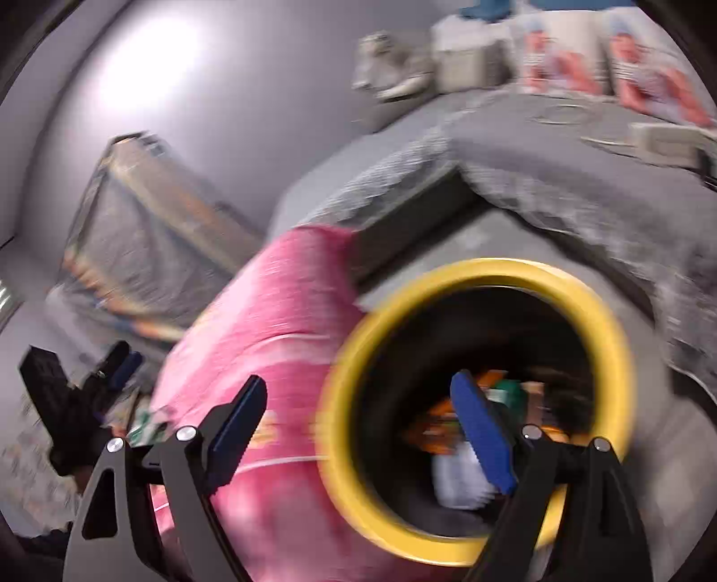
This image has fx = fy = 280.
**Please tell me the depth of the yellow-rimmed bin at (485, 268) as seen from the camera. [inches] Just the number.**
10.1

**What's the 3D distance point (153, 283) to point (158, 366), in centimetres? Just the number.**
86.8

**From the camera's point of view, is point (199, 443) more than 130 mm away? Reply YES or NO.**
NO

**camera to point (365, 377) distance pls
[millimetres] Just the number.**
299

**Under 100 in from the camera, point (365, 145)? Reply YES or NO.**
YES

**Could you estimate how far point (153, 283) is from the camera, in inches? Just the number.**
59.7

